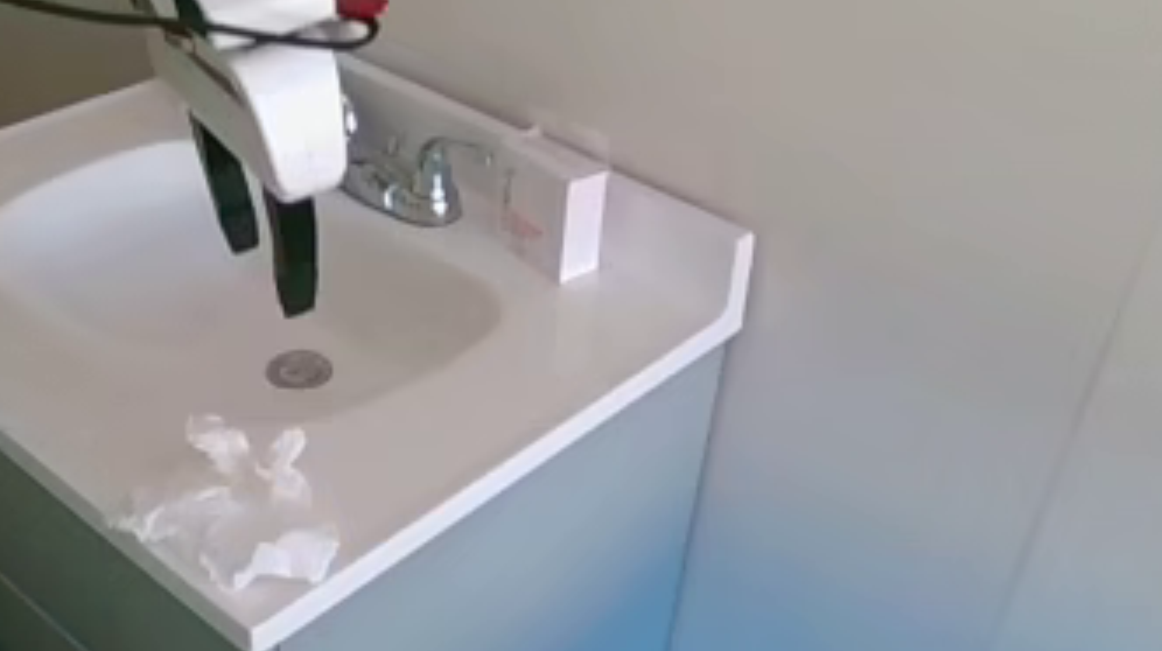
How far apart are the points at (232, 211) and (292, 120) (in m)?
0.177
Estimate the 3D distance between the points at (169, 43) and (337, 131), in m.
0.158
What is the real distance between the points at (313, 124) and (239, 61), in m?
0.046
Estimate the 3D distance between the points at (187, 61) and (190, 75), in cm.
0.8
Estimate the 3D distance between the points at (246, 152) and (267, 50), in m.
0.067
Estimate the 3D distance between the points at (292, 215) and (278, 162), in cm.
6.8
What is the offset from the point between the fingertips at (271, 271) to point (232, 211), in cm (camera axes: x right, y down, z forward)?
-2.5, -3.7, 1.5
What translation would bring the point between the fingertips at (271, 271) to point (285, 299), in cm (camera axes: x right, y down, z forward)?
1.3, 1.9, -4.4
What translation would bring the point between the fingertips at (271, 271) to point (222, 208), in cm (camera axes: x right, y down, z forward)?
-3.1, -3.8, 1.1
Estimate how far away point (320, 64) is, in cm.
65.3
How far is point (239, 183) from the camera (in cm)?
81.5
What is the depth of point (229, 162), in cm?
80.5
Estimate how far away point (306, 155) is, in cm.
66.5
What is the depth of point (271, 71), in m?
0.644
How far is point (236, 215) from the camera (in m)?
0.824
